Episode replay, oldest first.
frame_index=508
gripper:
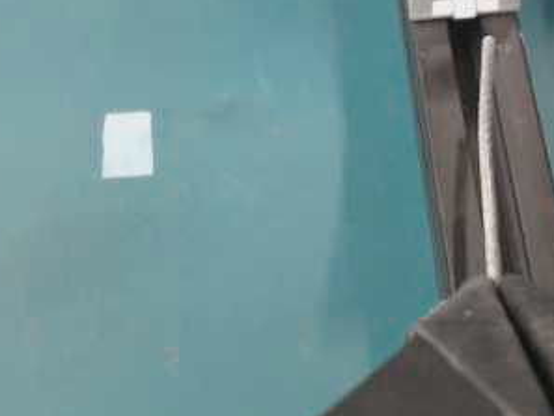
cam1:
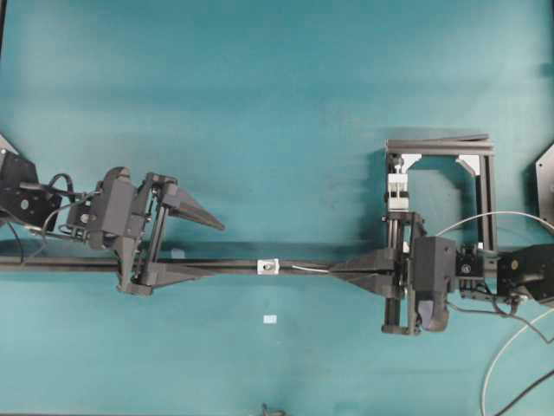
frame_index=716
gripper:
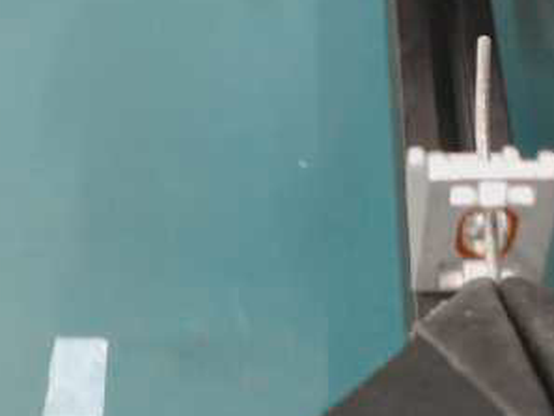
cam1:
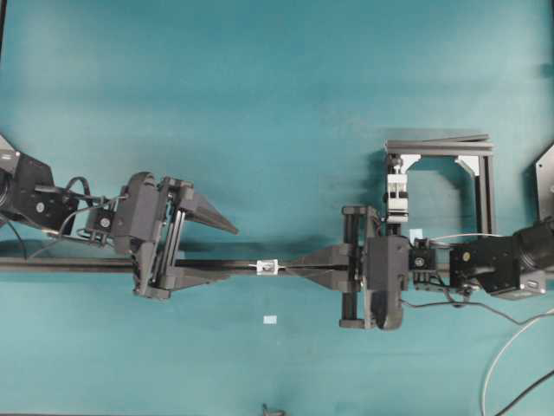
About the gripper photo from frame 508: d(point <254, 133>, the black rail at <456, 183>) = 2.7 inches.
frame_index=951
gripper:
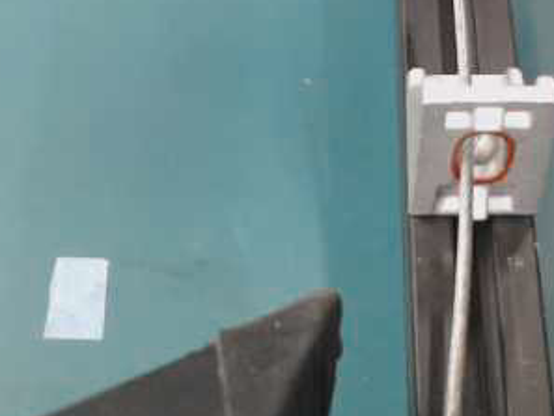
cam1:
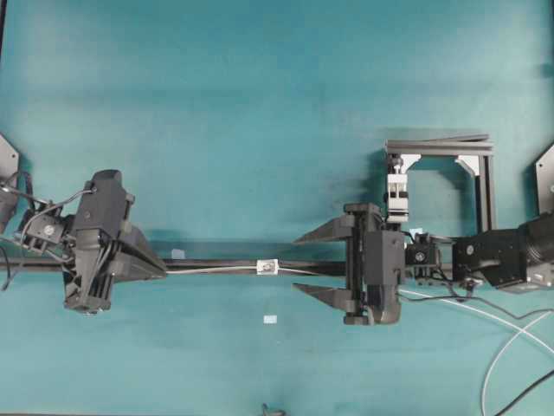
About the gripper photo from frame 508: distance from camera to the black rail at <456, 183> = 7.8 inches.
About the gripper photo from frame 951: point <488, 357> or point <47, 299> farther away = Point <47, 299>.
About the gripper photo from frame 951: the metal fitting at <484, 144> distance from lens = 6.8 inches.
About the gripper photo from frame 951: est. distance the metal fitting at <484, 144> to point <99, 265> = 3.4 inches.
